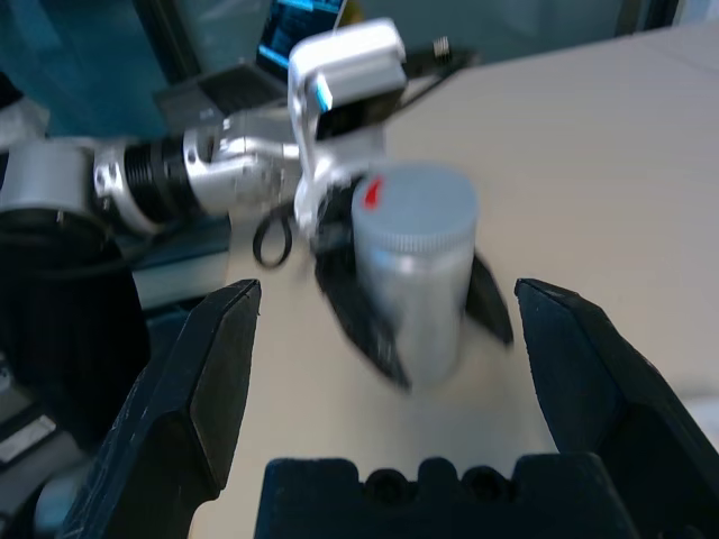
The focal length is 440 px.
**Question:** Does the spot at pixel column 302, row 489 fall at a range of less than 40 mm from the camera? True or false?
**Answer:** false

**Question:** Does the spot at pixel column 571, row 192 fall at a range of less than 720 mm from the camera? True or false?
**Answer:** true

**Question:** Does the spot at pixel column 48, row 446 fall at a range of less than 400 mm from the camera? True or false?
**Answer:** false

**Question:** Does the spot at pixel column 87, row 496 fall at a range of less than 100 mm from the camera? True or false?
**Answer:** true

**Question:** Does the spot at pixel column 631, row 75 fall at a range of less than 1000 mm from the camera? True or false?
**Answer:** true

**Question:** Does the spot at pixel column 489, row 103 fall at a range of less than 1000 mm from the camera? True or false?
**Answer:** true

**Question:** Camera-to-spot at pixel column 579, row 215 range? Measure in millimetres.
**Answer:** 405 mm

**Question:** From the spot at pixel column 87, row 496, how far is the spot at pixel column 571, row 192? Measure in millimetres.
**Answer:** 463 mm

